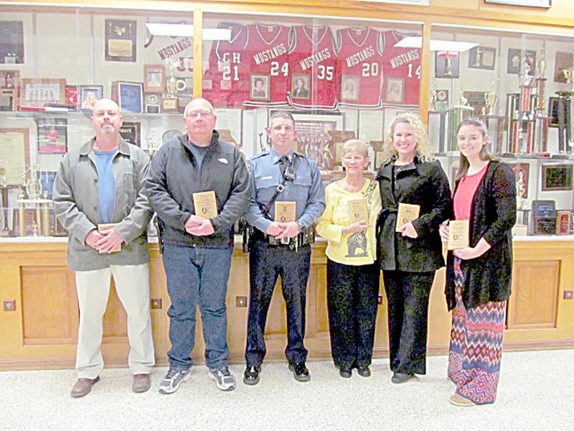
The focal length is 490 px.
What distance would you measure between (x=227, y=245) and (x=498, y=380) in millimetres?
1680

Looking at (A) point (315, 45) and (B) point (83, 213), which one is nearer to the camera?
(B) point (83, 213)

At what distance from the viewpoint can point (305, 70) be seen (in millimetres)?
3535

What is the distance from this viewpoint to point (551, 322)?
11.6ft

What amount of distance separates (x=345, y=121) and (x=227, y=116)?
860 mm

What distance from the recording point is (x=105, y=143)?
2.79 metres

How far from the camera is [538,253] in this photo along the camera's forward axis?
345 centimetres

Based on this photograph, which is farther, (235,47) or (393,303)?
(235,47)

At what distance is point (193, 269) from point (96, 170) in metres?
0.78

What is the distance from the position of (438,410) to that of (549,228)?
5.93 ft

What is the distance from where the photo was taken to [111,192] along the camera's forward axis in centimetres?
275

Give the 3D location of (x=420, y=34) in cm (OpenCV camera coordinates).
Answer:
(93, -125, 337)

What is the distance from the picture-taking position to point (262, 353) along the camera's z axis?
2953 mm

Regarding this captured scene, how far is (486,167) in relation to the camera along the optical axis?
259cm

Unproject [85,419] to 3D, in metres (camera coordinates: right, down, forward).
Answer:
(-1.03, 1.03, 2.48)

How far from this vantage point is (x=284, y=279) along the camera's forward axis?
2865mm

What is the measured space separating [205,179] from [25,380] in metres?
1.65

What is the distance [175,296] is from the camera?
278 centimetres

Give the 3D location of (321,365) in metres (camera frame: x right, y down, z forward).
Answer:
(0.23, 0.98, 3.18)

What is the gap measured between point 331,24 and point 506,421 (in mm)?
2664

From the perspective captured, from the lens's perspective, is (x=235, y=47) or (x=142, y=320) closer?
(x=142, y=320)
